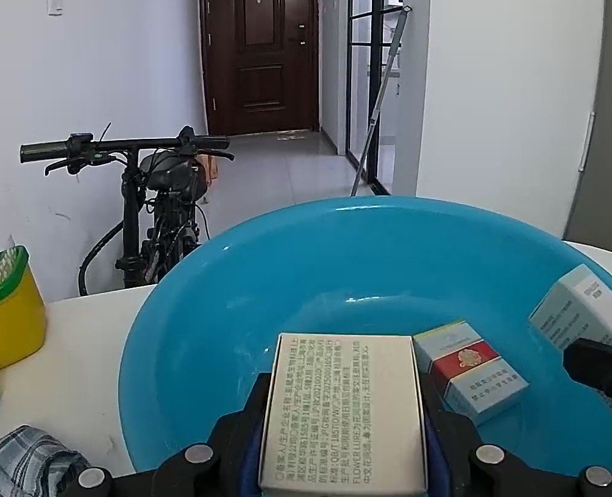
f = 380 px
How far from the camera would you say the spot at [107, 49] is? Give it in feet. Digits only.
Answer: 4.1
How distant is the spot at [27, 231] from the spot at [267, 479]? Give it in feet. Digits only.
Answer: 3.4
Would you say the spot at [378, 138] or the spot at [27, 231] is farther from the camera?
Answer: spot at [378, 138]
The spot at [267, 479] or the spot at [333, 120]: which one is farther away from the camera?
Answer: spot at [333, 120]
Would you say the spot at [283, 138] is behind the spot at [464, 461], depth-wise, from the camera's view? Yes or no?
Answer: Yes
